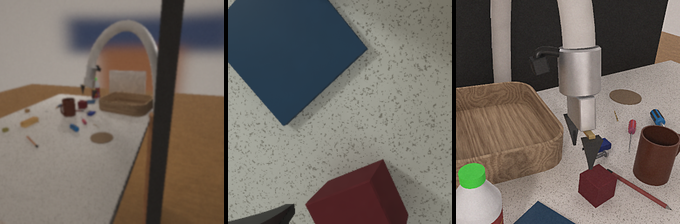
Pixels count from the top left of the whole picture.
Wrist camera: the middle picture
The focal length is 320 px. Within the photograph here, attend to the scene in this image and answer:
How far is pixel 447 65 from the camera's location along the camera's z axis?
208 mm

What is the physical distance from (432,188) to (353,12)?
0.13m

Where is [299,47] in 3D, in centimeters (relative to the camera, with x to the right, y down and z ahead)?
(-2.7, -4.2, 23.0)

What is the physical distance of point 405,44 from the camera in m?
0.21

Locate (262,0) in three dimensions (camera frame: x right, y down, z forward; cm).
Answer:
(-5.0, -7.2, 23.3)

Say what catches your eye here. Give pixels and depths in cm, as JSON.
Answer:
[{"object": "tile", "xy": [285, 37], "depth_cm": 23.2}, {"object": "block", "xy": [360, 209], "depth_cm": 18.9}]

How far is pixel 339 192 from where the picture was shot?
192mm

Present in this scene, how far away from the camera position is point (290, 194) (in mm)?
255

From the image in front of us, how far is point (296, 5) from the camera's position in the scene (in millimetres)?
227

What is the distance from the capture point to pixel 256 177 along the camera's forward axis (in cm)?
26.2

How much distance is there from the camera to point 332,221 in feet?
0.64

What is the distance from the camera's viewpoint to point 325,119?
0.24 meters
